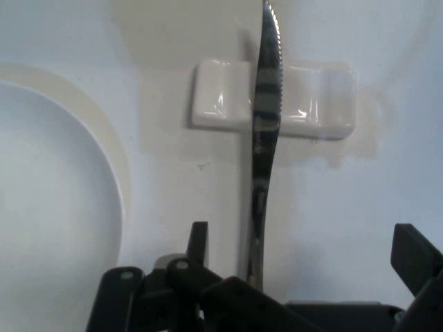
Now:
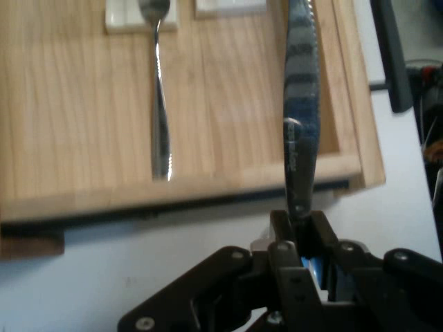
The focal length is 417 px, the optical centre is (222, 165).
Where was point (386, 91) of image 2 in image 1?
out of view
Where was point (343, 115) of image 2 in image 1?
out of view
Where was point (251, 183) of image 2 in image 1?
out of view
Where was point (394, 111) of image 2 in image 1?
out of view
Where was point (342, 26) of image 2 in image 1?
out of view
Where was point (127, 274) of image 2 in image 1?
out of view
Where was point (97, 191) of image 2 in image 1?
out of view
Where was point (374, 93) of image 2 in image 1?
out of view
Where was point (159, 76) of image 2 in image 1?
out of view
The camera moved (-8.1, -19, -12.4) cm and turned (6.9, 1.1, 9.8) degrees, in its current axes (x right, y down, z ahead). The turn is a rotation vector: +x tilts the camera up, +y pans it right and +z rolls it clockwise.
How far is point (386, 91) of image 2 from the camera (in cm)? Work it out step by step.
In image 1: out of view, so can't triangulate
Depth ≈ 45.6 cm
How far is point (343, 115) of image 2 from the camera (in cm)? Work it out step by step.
In image 1: out of view, so can't triangulate
Depth ≈ 34.0 cm
